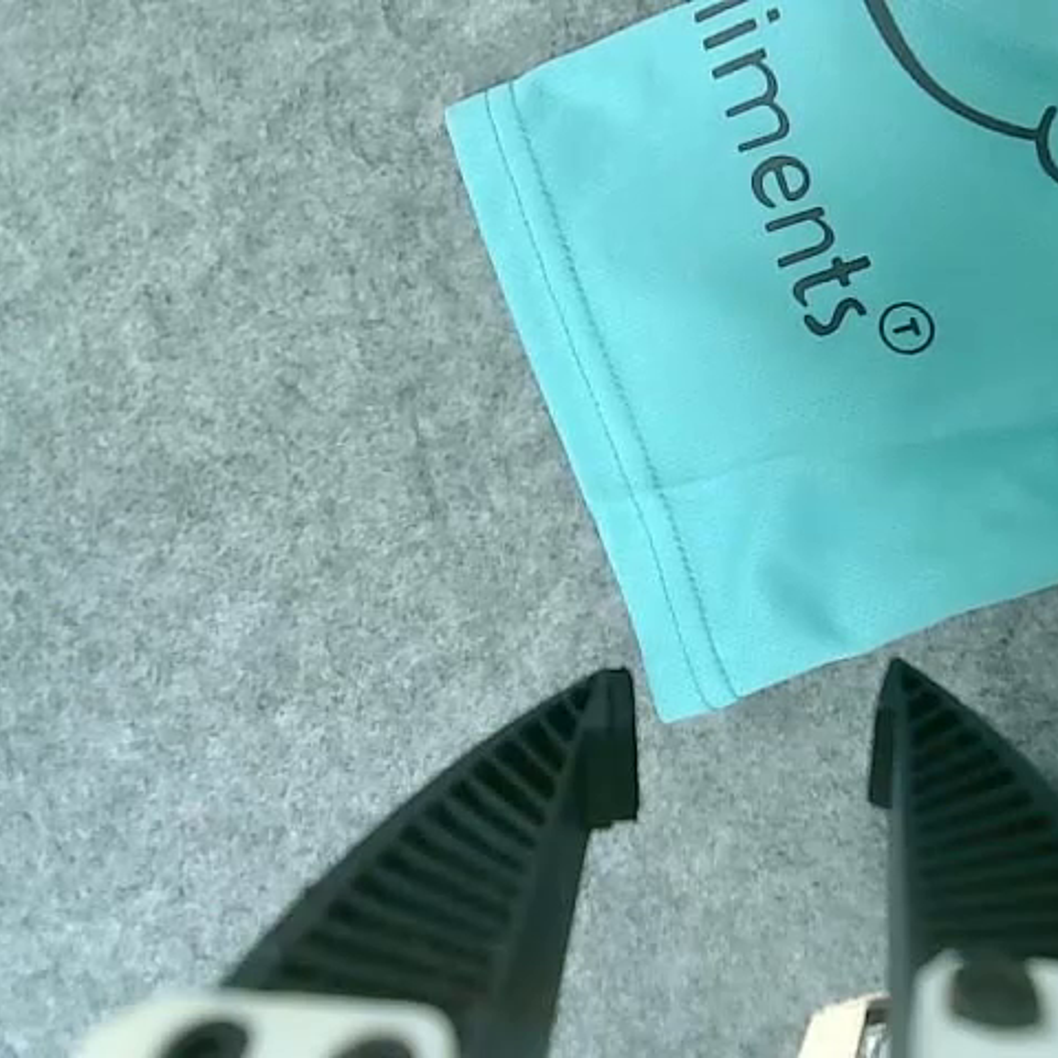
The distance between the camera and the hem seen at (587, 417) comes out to 22 centimetres.
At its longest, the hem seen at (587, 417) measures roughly 14 centimetres.
